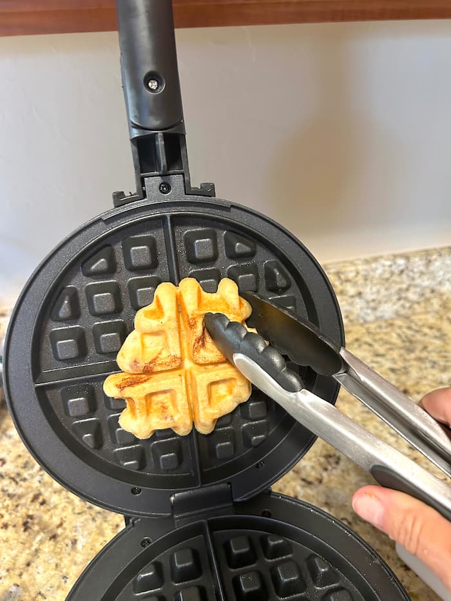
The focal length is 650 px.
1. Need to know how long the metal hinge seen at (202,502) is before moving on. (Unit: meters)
0.041
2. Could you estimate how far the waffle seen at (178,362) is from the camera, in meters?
0.417
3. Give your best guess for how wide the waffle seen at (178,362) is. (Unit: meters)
0.111
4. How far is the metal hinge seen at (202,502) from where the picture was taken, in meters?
0.436
